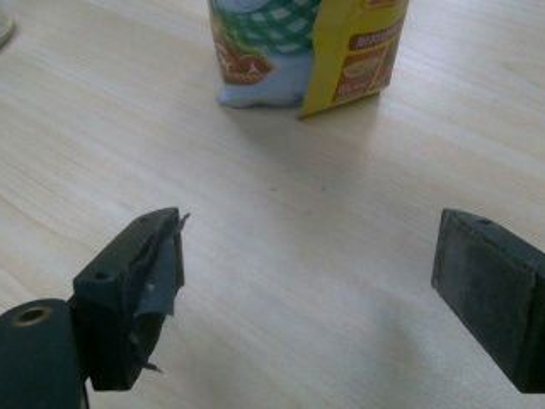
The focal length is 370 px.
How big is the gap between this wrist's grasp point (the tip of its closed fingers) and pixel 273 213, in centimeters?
2.8

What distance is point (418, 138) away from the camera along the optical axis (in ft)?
0.513

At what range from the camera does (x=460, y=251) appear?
0.085 meters

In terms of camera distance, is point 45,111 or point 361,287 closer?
point 361,287

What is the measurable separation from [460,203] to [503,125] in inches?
1.92

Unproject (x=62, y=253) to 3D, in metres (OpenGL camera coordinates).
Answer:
(-0.076, -0.018, -0.134)

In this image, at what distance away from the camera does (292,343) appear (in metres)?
0.115

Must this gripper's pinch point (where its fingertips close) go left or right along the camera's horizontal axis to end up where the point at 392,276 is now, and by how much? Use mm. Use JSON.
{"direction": "right", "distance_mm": 32}

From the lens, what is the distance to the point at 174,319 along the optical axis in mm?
120

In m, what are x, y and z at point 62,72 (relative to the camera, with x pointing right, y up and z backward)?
(-0.106, 0.066, -0.185)

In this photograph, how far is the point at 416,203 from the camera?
140mm

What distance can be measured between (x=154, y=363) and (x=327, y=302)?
5.8cm

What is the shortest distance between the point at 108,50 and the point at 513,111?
0.199 meters

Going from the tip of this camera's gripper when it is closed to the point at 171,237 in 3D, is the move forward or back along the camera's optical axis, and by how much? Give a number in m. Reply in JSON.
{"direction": "back", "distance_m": 0.028}

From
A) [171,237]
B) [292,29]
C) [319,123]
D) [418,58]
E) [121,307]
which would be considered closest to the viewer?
[121,307]

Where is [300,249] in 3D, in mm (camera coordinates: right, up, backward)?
(10, -16, -132)

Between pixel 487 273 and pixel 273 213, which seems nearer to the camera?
pixel 487 273

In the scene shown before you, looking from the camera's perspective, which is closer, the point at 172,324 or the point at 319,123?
the point at 172,324

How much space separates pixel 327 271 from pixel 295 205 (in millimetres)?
29

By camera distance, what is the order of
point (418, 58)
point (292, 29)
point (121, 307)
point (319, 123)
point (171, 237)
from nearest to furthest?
point (121, 307)
point (171, 237)
point (292, 29)
point (319, 123)
point (418, 58)

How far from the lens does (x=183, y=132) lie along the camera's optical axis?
16.1 cm

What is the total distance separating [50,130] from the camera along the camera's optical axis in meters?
0.165

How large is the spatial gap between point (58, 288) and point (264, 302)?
0.071m

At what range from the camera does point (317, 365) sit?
0.367 ft

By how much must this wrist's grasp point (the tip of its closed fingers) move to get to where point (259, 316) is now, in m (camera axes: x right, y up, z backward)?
(-0.013, -0.030, -0.008)

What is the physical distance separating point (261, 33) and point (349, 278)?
0.282 ft

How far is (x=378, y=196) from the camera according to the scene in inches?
5.58
